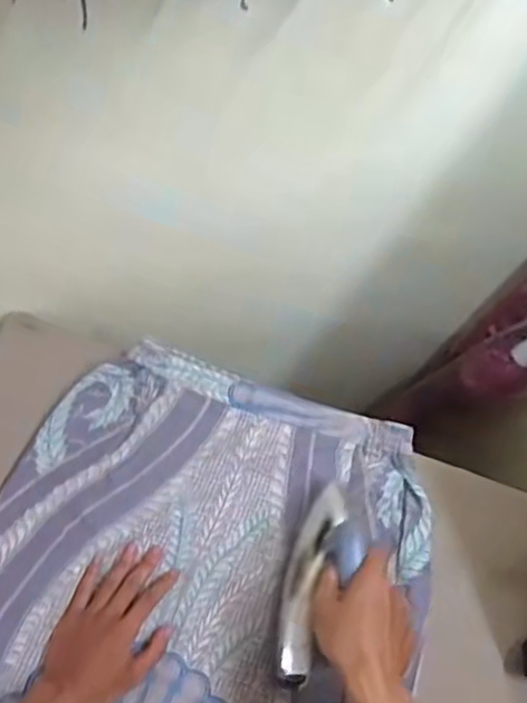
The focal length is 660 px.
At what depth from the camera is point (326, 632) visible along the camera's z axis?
1.640ft

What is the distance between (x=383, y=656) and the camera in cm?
47.4

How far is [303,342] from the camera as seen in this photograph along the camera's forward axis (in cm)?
89.8

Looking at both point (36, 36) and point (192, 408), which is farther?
point (192, 408)

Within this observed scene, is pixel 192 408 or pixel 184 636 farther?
pixel 192 408

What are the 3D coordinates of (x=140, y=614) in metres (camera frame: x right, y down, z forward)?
(-0.121, 0.257, 0.598)

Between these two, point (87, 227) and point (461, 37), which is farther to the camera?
point (87, 227)

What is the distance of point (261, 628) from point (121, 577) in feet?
0.488

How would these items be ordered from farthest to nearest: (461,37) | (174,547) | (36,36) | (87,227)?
(87,227), (174,547), (461,37), (36,36)

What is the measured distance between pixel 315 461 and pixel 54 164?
395 millimetres

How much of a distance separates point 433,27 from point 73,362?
1.556 feet

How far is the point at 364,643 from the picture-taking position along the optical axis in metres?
0.480

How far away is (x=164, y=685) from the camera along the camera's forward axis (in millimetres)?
576

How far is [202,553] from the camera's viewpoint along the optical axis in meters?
0.650

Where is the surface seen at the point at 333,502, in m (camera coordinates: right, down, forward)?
(0.067, 0.157, 0.663)

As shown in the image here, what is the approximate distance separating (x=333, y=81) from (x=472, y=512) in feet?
1.527

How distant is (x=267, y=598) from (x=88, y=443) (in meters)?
0.250

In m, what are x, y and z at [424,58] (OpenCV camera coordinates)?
(0.122, -0.225, 0.592)

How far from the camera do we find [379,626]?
0.496 meters

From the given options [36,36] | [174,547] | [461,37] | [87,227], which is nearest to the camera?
[36,36]

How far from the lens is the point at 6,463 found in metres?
0.691

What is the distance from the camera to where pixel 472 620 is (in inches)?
28.28

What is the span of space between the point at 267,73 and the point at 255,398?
0.317m
